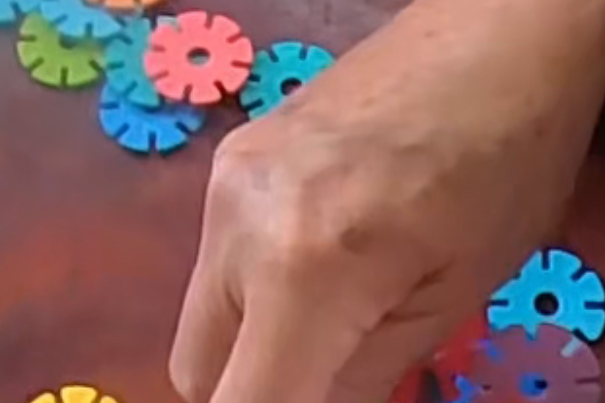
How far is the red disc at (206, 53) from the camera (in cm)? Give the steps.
Edges: (143, 57), (254, 57)
Real size ≈ 3.3 cm
Apparent size = 254 − 143 = 111 px
Focal length ≈ 1170 px
Depth = focal length × real size ÷ apparent size = 1170 × 3.3 ÷ 111 = 34.8 cm
